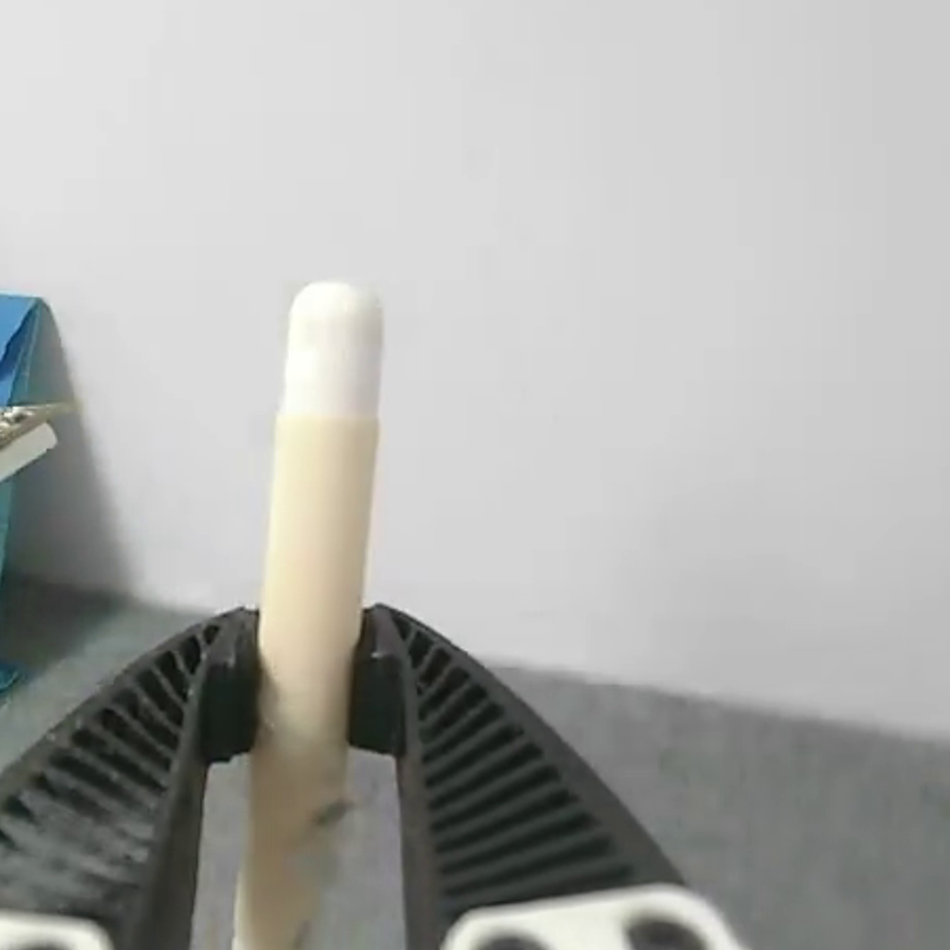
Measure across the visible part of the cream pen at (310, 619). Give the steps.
Actual size ≈ 1.3 cm
Endpoints: (261, 616), (361, 624)
Apparent size = √((361 − 261)² + (624 − 616)²) = 100 px
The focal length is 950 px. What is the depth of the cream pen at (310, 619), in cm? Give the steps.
Depth = focal length × actual size ÷ apparent size = 950 × 1.3 ÷ 100 = 12.3 cm
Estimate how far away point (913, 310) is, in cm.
38.6
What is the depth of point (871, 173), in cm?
37.3
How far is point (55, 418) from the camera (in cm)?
63.0
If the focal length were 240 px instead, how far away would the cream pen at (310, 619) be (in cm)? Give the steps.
Depth = focal length × actual size ÷ apparent size = 240 × 1.3 ÷ 100 = 3.1 cm
